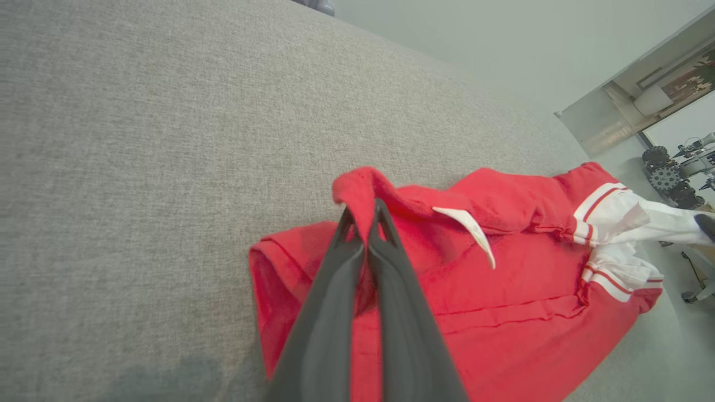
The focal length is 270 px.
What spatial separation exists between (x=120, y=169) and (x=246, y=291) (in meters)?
0.077

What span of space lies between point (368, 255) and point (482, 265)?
0.151 meters

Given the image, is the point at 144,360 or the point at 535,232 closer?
the point at 144,360

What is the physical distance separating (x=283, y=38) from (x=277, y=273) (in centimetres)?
18.5

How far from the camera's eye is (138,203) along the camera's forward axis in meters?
0.115

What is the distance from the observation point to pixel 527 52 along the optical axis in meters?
0.738

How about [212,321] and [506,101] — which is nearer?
[212,321]

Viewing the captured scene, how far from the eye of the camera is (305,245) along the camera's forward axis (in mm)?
131

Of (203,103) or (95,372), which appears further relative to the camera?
(203,103)

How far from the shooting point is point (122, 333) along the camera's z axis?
9.5 cm

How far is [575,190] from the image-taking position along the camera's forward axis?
302 mm

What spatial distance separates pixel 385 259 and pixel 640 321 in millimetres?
403

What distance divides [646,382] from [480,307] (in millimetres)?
244

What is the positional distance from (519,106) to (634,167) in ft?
11.291

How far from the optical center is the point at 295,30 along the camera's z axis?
0.756ft

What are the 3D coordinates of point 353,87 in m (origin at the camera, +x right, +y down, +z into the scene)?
(-0.003, -0.086, 0.224)

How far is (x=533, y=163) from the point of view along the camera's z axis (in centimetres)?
32.4

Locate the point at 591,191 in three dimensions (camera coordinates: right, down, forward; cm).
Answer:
(26.4, 0.0, 30.0)

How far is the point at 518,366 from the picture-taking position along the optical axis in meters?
0.167

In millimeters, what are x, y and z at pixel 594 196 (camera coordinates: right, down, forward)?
(261, 5, 293)

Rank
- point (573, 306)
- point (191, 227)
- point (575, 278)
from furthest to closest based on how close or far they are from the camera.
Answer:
point (575, 278) → point (573, 306) → point (191, 227)

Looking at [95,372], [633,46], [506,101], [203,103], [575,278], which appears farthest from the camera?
[633,46]

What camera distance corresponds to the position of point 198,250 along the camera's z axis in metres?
0.117
